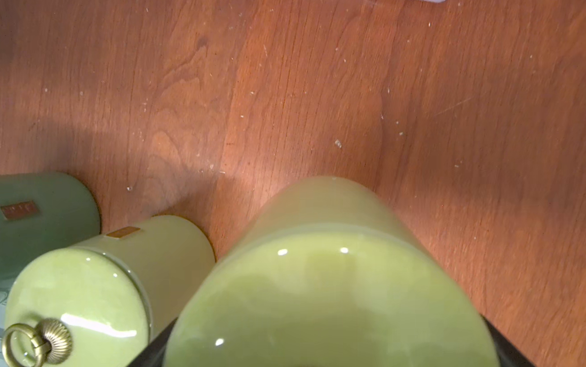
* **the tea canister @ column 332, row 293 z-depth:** 61mm.
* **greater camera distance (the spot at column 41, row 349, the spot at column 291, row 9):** The spot at column 291, row 9.
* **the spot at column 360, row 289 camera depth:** 61mm.
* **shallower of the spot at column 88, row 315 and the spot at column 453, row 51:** The spot at column 88, row 315.
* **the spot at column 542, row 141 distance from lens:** 187mm.
